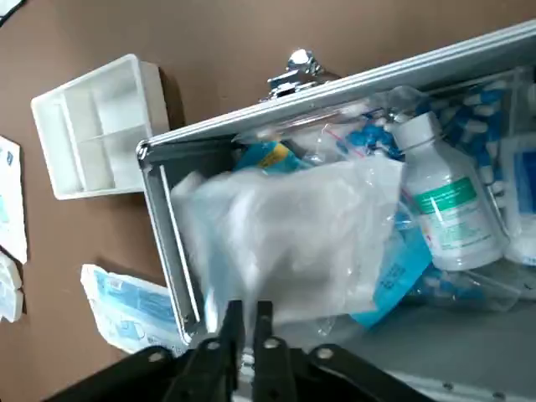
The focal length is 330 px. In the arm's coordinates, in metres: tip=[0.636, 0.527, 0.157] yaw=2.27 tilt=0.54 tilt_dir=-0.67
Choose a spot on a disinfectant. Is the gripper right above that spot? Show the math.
Disinfectant: at (450, 202)
Where the gripper would land: (350, 228)
Gap right in the image ≈ 0.077 m
Gap up in the image ≈ 0.044 m
Image right, in the arm's axes = (cos(yaw), sin(yaw)) = (cos(2.27), sin(2.27)) = (-0.644, 0.765)
Image up, in the arm's axes = (-sin(yaw), cos(yaw)) = (-0.765, -0.644)
Move = gap right × image right + gap up × image up = 0.077 × (-0.644, 0.765) + 0.044 × (-0.765, -0.644) = (-0.083, 0.031) m
Goal = tip + move = (0.636, 0.527) + (-0.083, 0.031) = (0.553, 0.558) m
Distance to move = √((-0.083)² + 0.031²) = 0.089 m
Lined up (within 0.02 m)? 0.089 ≥ 0.02, so no
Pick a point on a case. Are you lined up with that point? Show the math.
Case: at (335, 91)
Where the gripper would land: (350, 228)
Gap right in the image ≈ 0.026 m (as if seen from straight overhead; perspective puts the point's pixel left of the landing spot)
Gap up in the image ≈ 0.104 m
Image right, in the arm's axes = (cos(yaw), sin(yaw)) = (cos(2.27), sin(2.27)) = (-0.644, 0.765)
Image up, in the arm's axes = (-sin(yaw), cos(yaw)) = (-0.765, -0.644)
Move = gap right × image right + gap up × image up = 0.026 × (-0.644, 0.765) + 0.104 × (-0.765, -0.644) = (-0.096, -0.047) m
Goal = tip + move = (0.636, 0.527) + (-0.096, -0.047) = (0.540, 0.480) m
Distance to move = √((-0.096)² + (-0.047)²) = 0.107 m
Lined up (within 0.02 m)? 0.107 ≥ 0.02, so no
